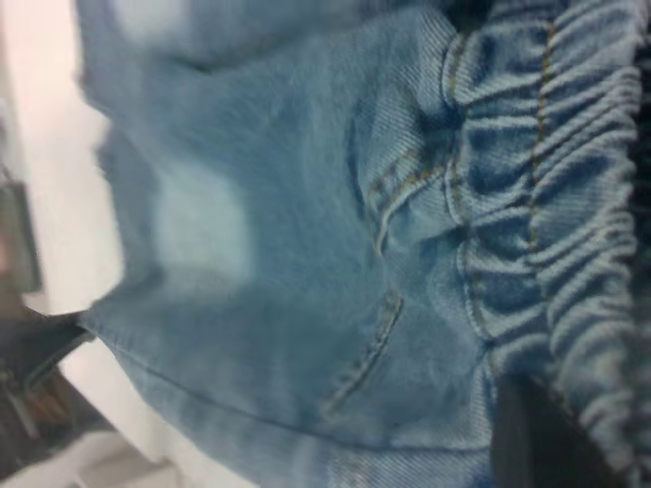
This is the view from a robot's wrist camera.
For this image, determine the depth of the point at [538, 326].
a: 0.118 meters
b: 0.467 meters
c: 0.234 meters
a
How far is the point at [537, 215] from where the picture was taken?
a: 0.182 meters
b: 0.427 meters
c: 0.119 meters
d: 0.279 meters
c
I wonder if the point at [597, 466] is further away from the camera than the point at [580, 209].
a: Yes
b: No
b
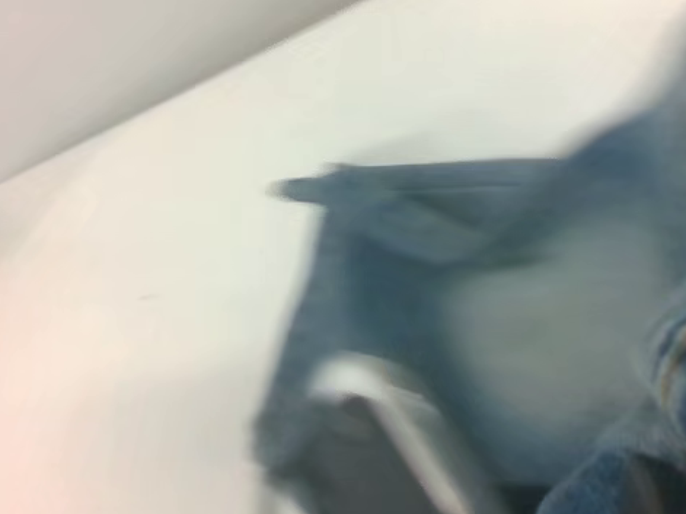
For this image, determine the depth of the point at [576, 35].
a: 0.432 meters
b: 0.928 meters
a
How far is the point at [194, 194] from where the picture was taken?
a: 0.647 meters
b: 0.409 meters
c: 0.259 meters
a
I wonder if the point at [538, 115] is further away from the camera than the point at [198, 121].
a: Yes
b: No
b
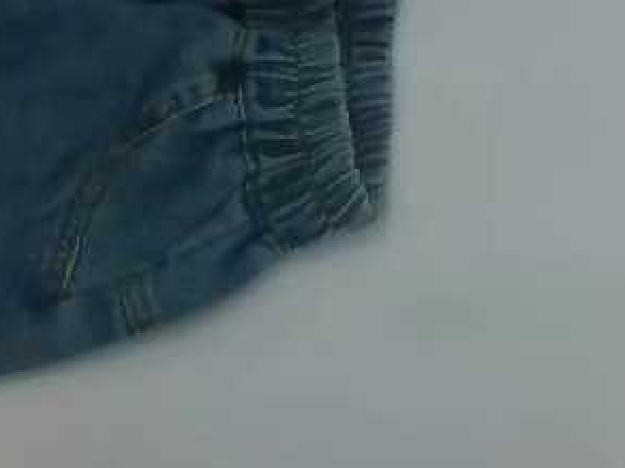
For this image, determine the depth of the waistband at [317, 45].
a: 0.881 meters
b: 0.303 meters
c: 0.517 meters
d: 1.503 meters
c
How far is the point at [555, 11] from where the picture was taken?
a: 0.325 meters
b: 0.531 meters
b
